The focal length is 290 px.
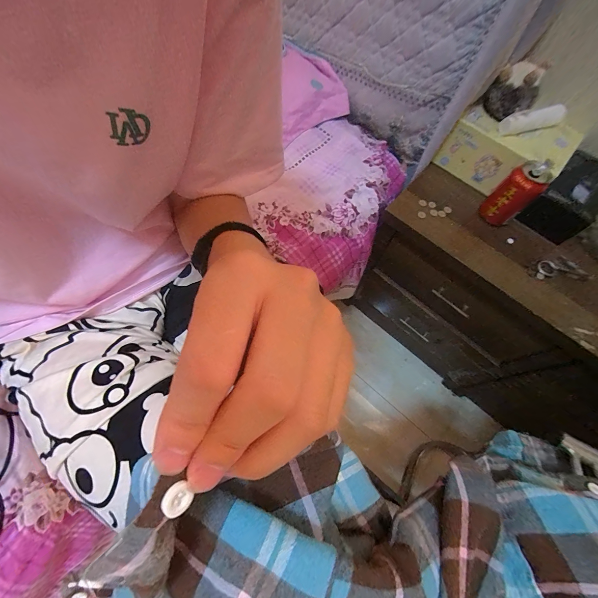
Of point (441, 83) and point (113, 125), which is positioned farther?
point (441, 83)

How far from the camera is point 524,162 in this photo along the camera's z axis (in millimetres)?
502

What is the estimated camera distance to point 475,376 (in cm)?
78.0

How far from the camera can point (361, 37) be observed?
58.2 cm

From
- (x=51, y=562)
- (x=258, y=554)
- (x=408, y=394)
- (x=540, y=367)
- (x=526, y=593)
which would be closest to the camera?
(x=258, y=554)

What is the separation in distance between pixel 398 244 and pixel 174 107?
0.543m

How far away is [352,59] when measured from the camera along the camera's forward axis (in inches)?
24.28

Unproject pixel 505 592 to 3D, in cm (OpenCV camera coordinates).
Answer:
(18.0, 25.5, 25.3)

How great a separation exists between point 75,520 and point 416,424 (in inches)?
32.27

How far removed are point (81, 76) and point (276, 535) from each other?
315mm

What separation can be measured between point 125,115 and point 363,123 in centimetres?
62.0

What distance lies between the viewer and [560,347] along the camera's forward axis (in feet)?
1.768

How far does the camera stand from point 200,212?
0.327 meters

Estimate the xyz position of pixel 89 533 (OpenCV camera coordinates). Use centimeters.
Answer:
(-31.5, 35.2, 43.8)

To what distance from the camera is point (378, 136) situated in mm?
678

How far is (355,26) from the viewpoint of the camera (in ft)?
1.891

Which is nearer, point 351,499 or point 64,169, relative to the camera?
point 64,169

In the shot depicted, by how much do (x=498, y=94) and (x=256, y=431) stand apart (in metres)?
0.674

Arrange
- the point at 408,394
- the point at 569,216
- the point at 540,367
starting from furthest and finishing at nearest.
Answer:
the point at 408,394, the point at 540,367, the point at 569,216

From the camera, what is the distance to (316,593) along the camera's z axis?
183 mm

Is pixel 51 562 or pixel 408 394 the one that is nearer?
pixel 51 562

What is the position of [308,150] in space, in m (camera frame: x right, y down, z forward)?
(0.022, -0.337, 0.657)

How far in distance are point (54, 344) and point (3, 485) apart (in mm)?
248
